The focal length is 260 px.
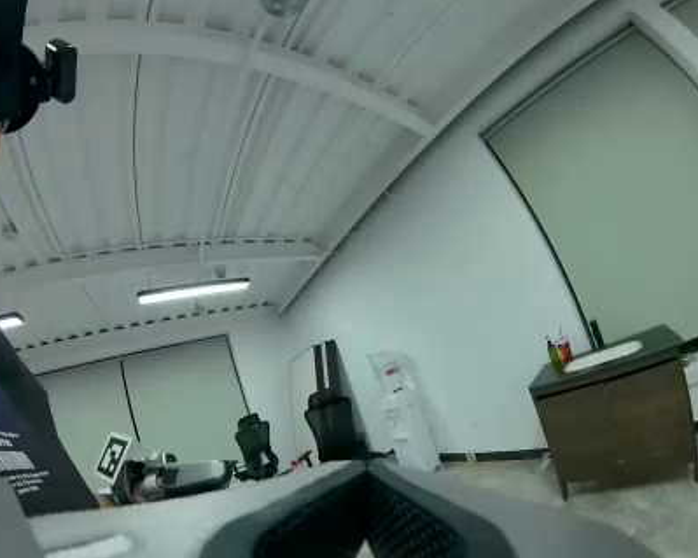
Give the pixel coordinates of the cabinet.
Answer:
(627, 420)

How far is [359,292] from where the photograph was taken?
3.069m

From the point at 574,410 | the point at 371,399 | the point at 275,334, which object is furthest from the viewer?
the point at 275,334

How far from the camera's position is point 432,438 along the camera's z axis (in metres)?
2.222

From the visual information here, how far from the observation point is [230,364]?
3995 mm

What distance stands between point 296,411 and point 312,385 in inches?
33.09

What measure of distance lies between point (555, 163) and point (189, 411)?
5.128 meters

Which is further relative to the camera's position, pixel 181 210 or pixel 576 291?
pixel 181 210

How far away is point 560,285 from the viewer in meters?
1.444

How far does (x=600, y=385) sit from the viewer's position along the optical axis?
33.91 inches

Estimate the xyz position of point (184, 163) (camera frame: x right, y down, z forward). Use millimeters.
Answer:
(-1181, -874, 1742)

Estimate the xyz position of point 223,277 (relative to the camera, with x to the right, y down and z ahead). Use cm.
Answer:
(-162.7, -6.1, 328.0)

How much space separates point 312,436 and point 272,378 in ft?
4.214

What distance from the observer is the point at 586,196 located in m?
1.404

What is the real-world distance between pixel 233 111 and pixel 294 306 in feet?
10.659

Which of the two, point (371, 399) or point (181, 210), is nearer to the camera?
point (181, 210)

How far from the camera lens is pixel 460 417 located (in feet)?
6.566

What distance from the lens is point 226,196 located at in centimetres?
218.7
